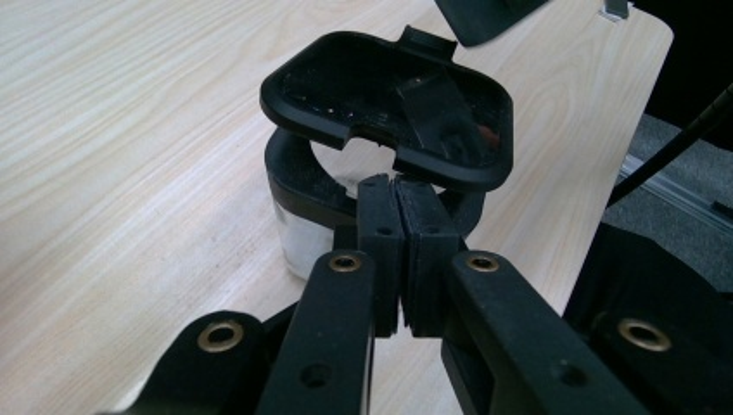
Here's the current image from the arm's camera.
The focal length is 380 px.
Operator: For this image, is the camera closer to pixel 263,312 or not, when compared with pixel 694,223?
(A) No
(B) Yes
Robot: (B)
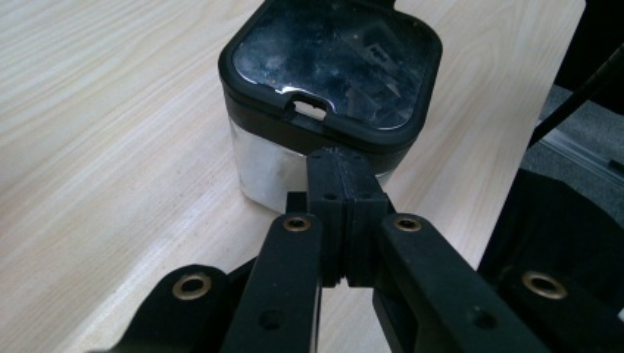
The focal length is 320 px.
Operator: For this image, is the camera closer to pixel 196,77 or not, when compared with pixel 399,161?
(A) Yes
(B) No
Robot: (B)
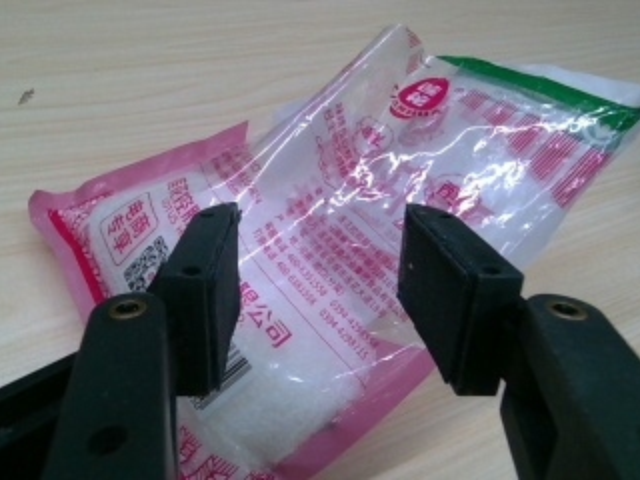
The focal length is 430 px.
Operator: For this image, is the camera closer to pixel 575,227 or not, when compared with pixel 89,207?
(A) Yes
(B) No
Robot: (B)
